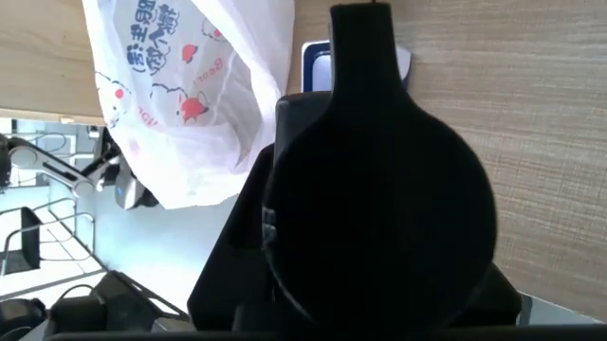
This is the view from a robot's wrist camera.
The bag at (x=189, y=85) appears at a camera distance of 0.49 m.
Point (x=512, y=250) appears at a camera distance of 0.27 m.
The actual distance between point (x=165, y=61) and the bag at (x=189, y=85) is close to 0.05 m.
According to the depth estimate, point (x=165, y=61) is 0.45 m from the camera.
